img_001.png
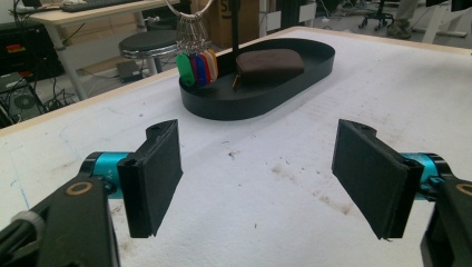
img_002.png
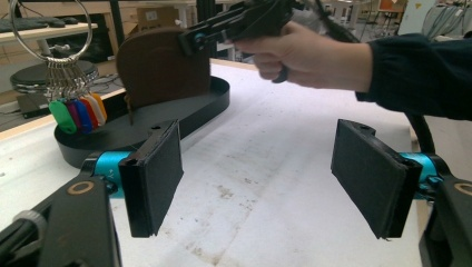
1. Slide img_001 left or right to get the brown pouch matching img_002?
left
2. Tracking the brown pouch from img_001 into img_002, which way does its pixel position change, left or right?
left
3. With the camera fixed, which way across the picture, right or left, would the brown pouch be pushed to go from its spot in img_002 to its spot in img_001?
right
